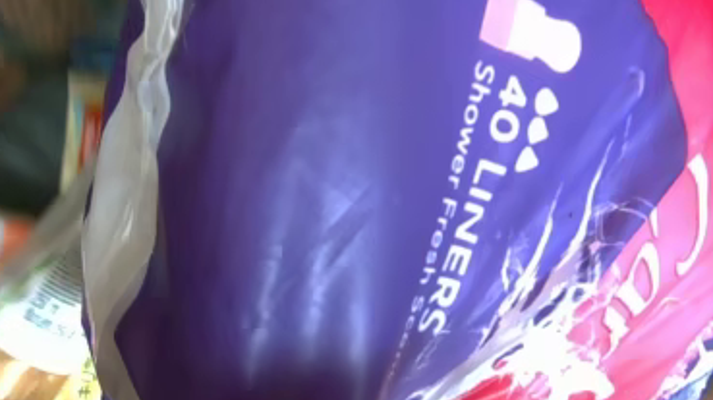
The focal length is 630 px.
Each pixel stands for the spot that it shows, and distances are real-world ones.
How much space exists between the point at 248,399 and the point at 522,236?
42mm

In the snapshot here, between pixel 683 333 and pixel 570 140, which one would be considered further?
pixel 683 333

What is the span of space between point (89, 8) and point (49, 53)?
0.03 metres

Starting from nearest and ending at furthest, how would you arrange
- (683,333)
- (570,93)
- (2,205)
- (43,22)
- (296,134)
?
(296,134) → (570,93) → (683,333) → (43,22) → (2,205)

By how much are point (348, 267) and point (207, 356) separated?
0.02 meters

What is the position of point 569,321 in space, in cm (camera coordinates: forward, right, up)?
(10.1, 3.2, -1.9)

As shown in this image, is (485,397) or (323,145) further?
(485,397)

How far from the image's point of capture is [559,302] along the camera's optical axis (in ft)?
0.32

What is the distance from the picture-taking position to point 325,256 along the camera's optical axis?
0.216ft

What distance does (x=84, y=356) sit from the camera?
0.760 feet

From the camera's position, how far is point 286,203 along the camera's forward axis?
2.52 inches

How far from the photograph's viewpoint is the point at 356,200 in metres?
0.07

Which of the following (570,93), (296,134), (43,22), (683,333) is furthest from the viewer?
(43,22)

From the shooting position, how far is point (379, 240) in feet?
0.22

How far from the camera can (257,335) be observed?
2.51 inches

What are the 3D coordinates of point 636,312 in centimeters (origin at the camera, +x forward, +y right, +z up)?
(10.8, 4.4, -1.8)

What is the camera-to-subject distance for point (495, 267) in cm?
8.3

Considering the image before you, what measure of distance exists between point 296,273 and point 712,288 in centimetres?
8.2

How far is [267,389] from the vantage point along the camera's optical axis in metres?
0.06

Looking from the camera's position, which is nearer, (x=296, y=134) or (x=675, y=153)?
(x=296, y=134)

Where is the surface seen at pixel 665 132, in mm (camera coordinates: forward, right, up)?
(100, 44, 10)
